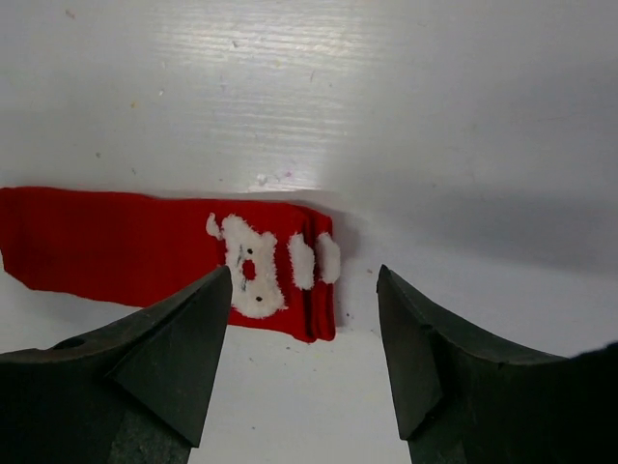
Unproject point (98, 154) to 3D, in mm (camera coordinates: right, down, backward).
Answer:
(-134, -46, -230)

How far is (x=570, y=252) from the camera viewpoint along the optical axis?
0.565 feet

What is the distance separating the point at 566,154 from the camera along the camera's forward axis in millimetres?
159

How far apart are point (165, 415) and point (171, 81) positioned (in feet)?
0.559

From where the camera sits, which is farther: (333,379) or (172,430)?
(333,379)

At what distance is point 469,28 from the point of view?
15.3cm

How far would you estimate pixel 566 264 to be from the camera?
0.175 m

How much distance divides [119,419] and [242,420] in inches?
9.30

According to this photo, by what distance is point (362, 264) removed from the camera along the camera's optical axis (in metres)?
0.204

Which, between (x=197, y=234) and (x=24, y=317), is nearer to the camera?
(x=197, y=234)

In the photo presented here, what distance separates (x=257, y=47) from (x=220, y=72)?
0.077 feet

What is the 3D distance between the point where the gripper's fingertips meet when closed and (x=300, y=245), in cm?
4.7

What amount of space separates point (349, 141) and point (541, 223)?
0.315ft

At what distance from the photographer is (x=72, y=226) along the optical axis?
9.81 inches

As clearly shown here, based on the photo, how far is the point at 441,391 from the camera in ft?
0.234

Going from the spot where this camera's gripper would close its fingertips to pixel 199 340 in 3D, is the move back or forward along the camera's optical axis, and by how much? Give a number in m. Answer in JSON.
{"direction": "back", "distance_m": 0.041}

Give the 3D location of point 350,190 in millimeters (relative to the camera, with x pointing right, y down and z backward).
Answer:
(17, -20, -192)

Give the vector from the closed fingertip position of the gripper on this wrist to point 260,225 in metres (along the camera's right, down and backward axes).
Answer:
(-0.024, -0.021, -0.052)

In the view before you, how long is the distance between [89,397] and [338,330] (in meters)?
0.177

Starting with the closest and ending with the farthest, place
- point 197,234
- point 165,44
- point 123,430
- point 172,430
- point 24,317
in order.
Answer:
point 123,430 < point 172,430 < point 165,44 < point 197,234 < point 24,317

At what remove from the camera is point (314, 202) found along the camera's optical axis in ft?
0.656

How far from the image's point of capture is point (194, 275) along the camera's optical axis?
9.07 inches

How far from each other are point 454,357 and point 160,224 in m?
0.199

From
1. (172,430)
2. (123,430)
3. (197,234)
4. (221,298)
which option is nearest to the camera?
(123,430)

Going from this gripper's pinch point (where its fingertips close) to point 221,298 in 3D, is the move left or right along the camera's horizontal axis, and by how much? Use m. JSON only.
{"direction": "left", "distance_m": 0.028}

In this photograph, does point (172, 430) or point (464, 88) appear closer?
point (172, 430)

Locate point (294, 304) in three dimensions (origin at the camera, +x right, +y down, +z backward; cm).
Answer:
(-1.3, 4.1, -21.1)
